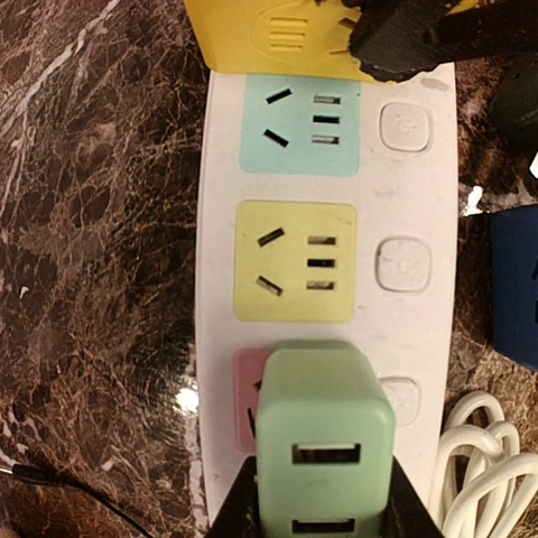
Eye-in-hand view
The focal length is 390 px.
**Question:** With focus locked on the long white plastic power strip near <401, 191>, does the mint green plug near <326, 415> sit in front of the focus or behind the focus?
**Answer:** in front of the focus

**Question:** Taking the top-left corner as the origin, which would have the maximum y pixel coordinate, the long white plastic power strip near <401, 191> or the mint green plug near <326, 415>?
**Answer:** the mint green plug

